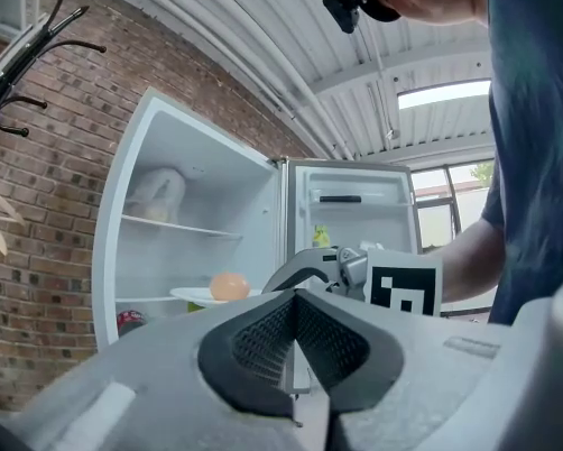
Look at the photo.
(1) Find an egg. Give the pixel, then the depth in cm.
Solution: (230, 285), 22.0cm
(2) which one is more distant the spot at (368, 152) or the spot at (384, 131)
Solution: the spot at (368, 152)
